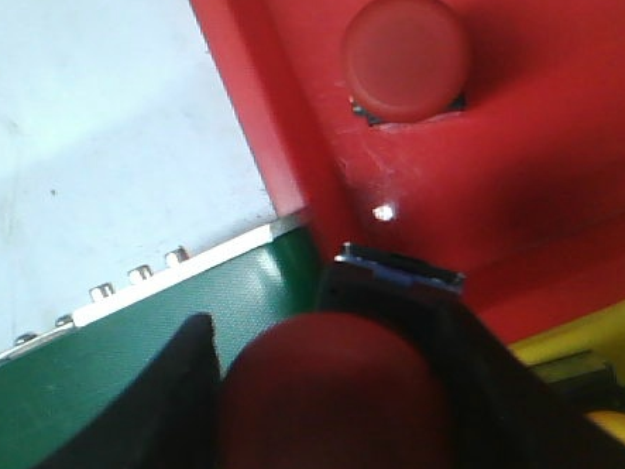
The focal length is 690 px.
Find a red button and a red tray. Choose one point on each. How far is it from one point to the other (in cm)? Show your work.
Red button: at (405, 50), depth ≈ 20.2 cm
Red tray: at (603, 170), depth ≈ 26.2 cm
Offset in the image plane ≈ 8.8 cm
Depth offset = 26.2 - 20.2 = 6.0 cm
Total distance = sqrt(offset in the image plane^2 + depth offset^2) = sqrt(8.8^2 + 6.0^2) = 10.7 cm
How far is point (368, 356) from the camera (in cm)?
9.7
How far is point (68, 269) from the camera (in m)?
0.299
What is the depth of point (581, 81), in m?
0.265
